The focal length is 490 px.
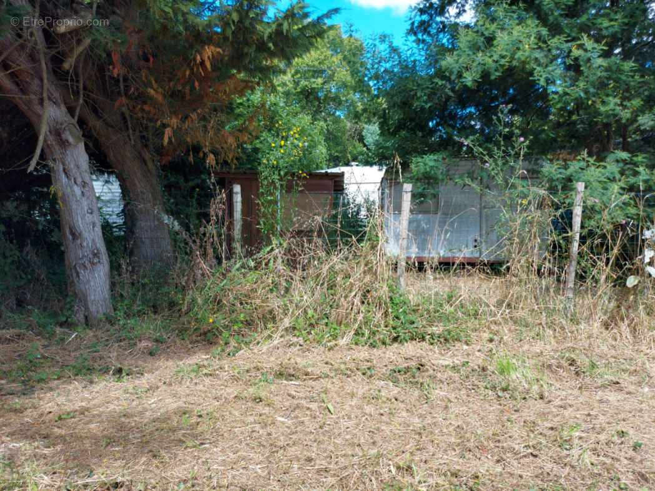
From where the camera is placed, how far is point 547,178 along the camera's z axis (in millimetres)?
6812

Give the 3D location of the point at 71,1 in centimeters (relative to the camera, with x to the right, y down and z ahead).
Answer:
(-317, -302, 603)

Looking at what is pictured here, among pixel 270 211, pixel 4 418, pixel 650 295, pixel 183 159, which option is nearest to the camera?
pixel 4 418

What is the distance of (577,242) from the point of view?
5.43 m

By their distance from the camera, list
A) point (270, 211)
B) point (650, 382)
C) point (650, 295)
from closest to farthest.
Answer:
point (650, 382) < point (650, 295) < point (270, 211)

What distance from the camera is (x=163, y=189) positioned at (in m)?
7.92

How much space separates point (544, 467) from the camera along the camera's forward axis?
2955 mm

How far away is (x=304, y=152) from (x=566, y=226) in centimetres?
730

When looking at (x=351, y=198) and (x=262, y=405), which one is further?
(x=351, y=198)

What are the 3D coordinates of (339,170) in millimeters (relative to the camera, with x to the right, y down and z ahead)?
(337, -2041, 13164)

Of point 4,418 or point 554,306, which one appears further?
point 554,306

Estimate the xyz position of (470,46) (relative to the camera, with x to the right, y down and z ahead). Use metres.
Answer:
(2.18, -3.04, 7.43)

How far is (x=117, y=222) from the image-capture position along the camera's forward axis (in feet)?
25.1

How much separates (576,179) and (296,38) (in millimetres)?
4182

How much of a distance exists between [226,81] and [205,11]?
80 cm

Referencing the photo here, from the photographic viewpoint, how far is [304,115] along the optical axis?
15258 millimetres

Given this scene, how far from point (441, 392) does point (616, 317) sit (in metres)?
2.62

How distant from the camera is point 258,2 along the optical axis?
5129 millimetres

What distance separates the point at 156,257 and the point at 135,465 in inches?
177

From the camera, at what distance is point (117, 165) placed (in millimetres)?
7023

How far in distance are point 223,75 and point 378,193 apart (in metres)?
2.39

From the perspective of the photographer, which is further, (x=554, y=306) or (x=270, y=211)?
(x=270, y=211)

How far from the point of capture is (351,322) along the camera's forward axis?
5.20m
